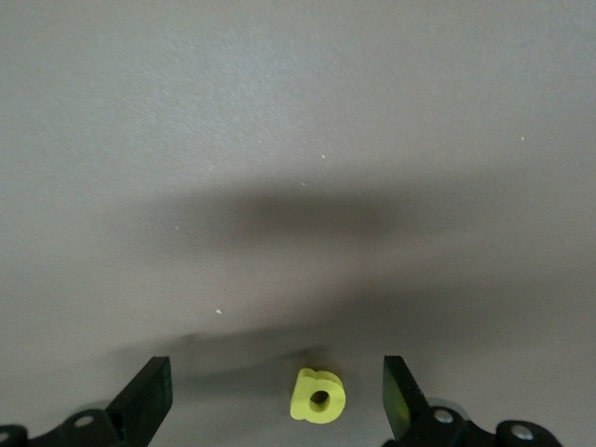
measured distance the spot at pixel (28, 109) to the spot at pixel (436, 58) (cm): 17
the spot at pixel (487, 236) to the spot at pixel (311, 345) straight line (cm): 10
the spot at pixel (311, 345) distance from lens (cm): 18
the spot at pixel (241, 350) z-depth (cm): 17
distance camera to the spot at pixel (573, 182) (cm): 17
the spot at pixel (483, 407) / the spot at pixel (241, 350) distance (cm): 13
